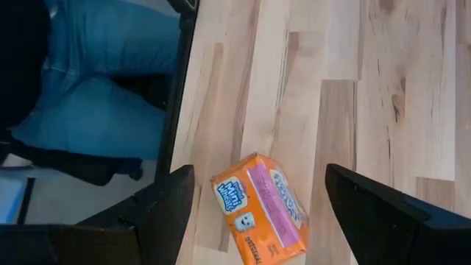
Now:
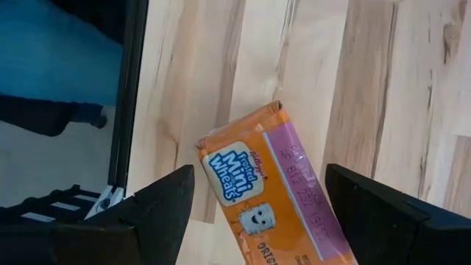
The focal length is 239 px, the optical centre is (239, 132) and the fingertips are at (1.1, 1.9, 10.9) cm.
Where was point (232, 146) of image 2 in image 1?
[230, 179]
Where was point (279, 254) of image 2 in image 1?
[258, 244]
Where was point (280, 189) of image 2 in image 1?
[257, 203]
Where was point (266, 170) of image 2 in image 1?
[249, 192]
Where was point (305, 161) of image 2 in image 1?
[271, 186]
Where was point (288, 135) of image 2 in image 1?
[259, 171]
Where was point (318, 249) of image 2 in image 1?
[281, 240]
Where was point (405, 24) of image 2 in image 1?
[363, 95]
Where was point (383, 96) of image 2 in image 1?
[354, 148]
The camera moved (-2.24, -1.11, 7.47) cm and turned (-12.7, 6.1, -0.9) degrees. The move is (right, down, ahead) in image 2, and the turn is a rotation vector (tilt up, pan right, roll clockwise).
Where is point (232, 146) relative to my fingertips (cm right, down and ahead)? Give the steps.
In image 1: (230, 179)
Lens distortion: small
Corrected for the turn = (230, 179) rotated by (12.7, -6.1, 0.9) degrees = (204, 125)
Disparity in x = 204 - 232 = -28 px
Pixels from centre = 204 - 239 = -35 px
Depth = (focal length × move right - pixels from centre × move ahead) / disparity = (239 × (-2.24) - (-35) × 7.47) / (-28) = (-535.36 - (-261.45)) / (-28) = -273.91 / (-28) = 9.8 cm
Right of the camera = (x - centre x) × depth / focal length = (232 - 239) × 9.8 / 239 = -0.3 cm
Down from the camera = (y - centre y) × depth / focal length = (146 - 132) × 9.8 / 239 = 0.6 cm
From the fingertips = (right, down, depth) - fingertips = (-0.3, 0.6, 9.8) - (1.1, 1.9, 10.9) = (-1.4, -1.3, -1.1) cm
Would closing now pinch that exact spot? maybe
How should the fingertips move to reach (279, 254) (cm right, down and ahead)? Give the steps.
In image 1: (258, 244)
Lens distortion: small
Corrected for the turn = (258, 244) rotated by (12.7, -6.1, 0.9) degrees = (231, 184)
Disparity in y = 184 - 254 = -70 px
Pixels from centre = 184 - 132 = 52 px
Depth = (focal length × move down - pixels from centre × move ahead) / disparity = (239 × (-1.11) - 52 × 7.47) / (-70) = (-265.29 - 388.44) / (-70) = -653.73 / (-70) = 9.3 cm
Right of the camera = (x - centre x) × depth / focal length = (279 - 239) × 9.3 / 239 = 1.6 cm
Down from the camera = (y - centre y) × depth / focal length = (254 - 132) × 9.3 / 239 = 4.7 cm
From the fingertips = (right, down, depth) - fingertips = (1.6, 4.7, 9.3) - (1.1, 1.9, 10.9) = (0.5, 2.8, -1.6) cm
Would closing now pinch that exact spot? no
